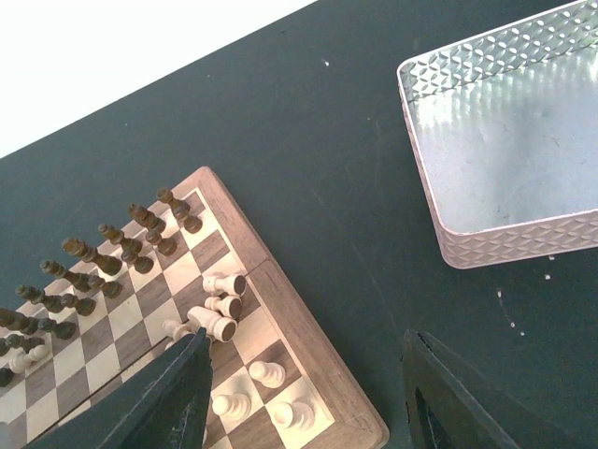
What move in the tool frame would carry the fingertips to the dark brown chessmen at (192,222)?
left: 10 centimetres; down: 7 centimetres; forward: 22 centimetres
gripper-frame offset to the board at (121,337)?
left: 15 centimetres; down: 14 centimetres; forward: 16 centimetres
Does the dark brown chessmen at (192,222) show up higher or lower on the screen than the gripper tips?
higher
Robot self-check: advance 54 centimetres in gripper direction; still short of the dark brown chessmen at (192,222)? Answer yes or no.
no
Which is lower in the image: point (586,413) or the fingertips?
point (586,413)
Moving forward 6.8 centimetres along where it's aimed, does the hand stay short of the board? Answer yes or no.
yes
